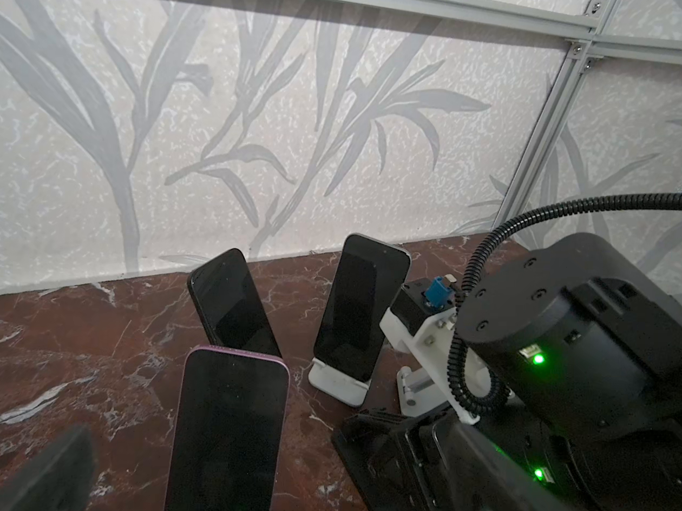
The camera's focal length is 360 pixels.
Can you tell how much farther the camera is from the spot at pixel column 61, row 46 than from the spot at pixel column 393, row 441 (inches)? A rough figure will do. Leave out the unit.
3

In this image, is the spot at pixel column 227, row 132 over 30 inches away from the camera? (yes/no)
No.

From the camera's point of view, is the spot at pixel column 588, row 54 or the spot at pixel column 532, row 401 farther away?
spot at pixel column 588, row 54

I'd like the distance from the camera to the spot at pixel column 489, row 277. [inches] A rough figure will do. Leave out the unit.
9

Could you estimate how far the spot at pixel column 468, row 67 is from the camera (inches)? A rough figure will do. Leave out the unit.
27

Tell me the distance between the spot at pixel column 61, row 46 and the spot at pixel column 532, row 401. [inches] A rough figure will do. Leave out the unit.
21

